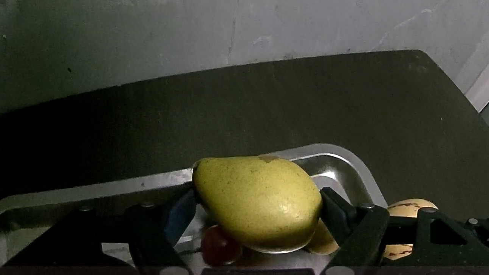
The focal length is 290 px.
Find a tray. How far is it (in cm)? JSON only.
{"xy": [353, 167], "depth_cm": 22.0}
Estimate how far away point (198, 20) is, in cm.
24.9
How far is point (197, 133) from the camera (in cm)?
23.0
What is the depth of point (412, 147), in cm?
26.4
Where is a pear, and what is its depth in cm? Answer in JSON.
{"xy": [254, 201], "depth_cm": 13.0}
